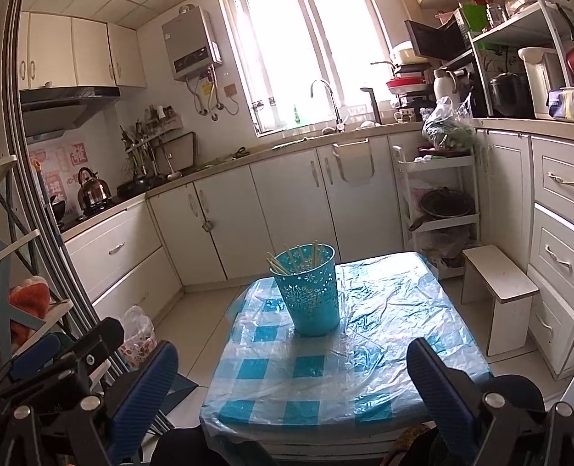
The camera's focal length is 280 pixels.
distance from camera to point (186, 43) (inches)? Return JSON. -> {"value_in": 63.4}
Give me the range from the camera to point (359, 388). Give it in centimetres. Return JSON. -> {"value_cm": 38.6}
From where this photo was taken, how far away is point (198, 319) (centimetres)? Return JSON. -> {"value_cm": 153.9}
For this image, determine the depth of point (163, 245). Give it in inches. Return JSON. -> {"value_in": 69.7}
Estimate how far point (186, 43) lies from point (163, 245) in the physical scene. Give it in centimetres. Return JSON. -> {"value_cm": 146.9}
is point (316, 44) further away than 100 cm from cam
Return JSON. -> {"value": true}
